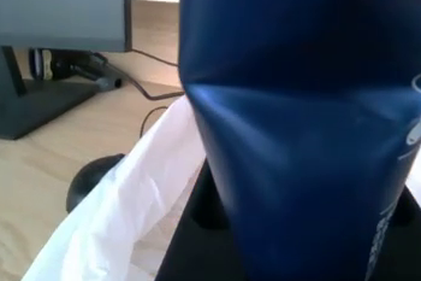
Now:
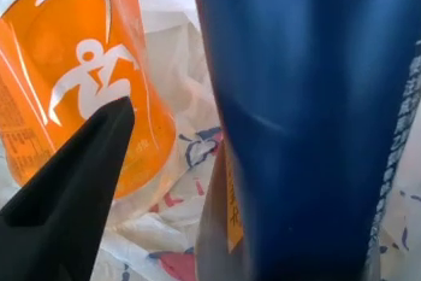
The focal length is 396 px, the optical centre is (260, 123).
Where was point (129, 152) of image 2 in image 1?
hidden
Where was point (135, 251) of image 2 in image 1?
hidden
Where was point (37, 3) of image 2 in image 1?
hidden
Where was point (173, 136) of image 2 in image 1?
hidden
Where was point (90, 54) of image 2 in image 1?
hidden
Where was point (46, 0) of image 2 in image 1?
hidden
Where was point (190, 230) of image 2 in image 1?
hidden
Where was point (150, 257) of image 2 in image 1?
hidden
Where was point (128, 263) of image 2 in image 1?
out of view
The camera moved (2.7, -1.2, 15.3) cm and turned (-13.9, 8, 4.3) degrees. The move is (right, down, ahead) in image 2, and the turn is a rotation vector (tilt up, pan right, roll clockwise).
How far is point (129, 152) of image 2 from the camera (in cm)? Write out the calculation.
In image 1: hidden, so can't triangulate
Depth by eye ≈ 15.6 cm
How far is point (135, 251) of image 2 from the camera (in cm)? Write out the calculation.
In image 1: hidden, so can't triangulate
Depth by eye ≈ 16.0 cm
